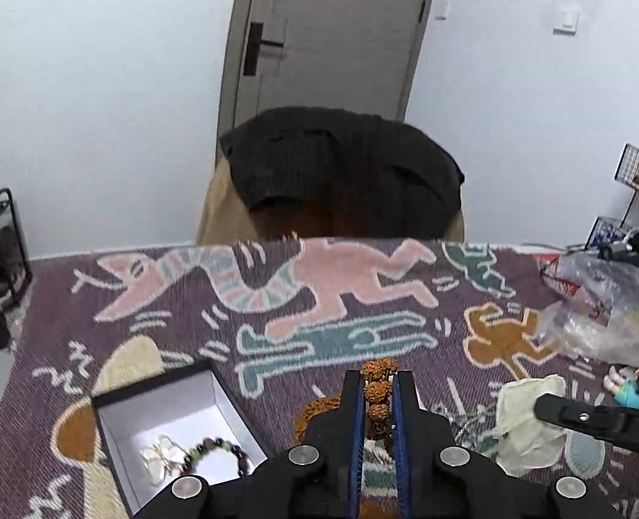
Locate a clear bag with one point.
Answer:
[612, 304]

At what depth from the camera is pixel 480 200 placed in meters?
1.307

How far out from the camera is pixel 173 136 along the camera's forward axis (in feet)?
4.897

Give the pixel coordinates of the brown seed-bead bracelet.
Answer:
(377, 390)

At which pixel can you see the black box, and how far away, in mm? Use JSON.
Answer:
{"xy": [169, 428], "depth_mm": 276}

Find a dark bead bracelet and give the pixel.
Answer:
[216, 451]

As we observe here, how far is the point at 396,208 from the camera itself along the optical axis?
2.245 feet

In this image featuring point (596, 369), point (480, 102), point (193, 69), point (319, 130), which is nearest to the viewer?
point (596, 369)

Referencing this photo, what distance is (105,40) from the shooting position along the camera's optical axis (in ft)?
3.816

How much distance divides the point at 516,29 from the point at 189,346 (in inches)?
54.03

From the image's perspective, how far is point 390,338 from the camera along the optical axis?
0.409m

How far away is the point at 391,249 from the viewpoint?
0.527 metres

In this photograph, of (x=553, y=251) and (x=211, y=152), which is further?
(x=211, y=152)

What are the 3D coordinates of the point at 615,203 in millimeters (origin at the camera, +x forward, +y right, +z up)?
(776, 775, 167)

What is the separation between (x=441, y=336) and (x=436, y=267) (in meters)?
0.144

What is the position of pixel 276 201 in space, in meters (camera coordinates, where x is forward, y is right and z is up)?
(0.653, -0.076, 0.101)

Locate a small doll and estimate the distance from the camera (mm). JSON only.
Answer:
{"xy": [634, 388], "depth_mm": 315}

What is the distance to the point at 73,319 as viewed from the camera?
363 millimetres

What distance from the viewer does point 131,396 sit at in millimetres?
246

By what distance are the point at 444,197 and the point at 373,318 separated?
37.4cm

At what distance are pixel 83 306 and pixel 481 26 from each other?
1.537 m

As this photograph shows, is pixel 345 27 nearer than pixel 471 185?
No
